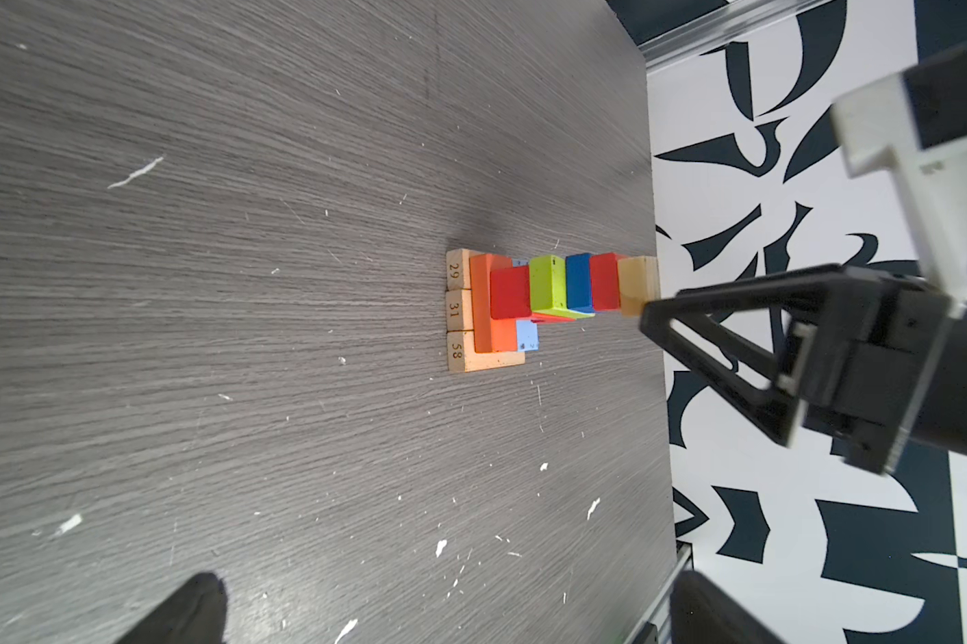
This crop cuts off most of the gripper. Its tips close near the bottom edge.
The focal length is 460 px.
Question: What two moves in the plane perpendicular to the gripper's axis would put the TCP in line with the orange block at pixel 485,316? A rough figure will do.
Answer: To center the orange block at pixel 485,316 on the tool axis, the gripper moves 3 cm to the right and 3 cm down.

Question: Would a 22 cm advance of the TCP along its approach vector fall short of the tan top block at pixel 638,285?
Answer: No

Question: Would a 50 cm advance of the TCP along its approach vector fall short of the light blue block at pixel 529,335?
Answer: No

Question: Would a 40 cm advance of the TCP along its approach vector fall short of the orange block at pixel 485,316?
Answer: No

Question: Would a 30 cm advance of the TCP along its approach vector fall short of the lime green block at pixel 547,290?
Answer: No

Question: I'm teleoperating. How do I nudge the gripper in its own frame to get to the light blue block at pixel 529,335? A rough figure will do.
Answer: Shift 6 cm to the right, 5 cm down and 23 cm forward.

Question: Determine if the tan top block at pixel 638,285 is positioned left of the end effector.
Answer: No

